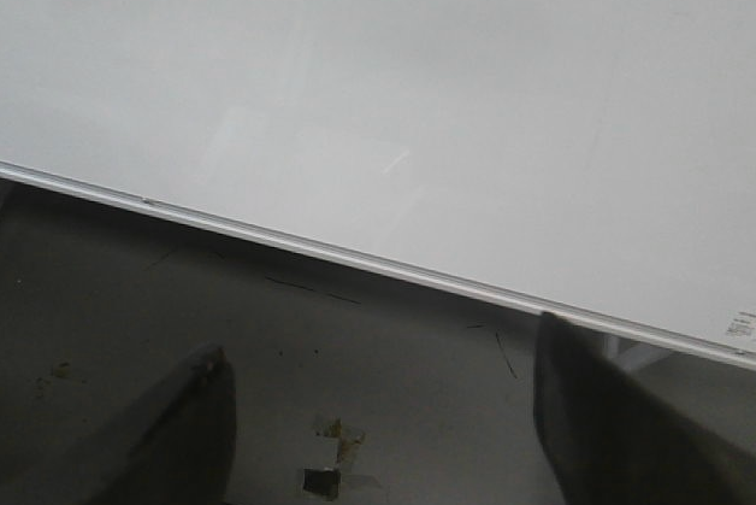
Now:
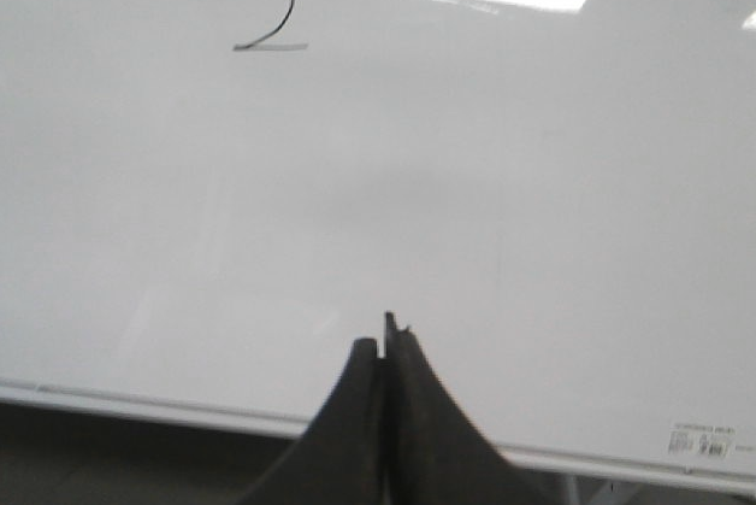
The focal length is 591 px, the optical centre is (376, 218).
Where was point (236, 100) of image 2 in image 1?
out of view
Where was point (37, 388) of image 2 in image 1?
[142, 198]
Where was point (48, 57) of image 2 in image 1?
out of view
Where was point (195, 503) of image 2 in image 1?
[269, 296]
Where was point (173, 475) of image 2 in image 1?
[251, 271]
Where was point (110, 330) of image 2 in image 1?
[206, 156]
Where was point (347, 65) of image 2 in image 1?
out of view
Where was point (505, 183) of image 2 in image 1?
[621, 53]
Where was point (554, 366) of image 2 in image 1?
[630, 243]
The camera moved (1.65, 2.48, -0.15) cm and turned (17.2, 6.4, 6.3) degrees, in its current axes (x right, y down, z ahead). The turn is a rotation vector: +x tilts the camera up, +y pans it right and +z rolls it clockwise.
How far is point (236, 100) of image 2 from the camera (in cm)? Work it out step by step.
In image 1: out of view, so can't triangulate
Depth ~ 41.3 cm
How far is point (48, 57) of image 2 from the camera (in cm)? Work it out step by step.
In image 1: out of view, so can't triangulate
Depth ~ 41.3 cm
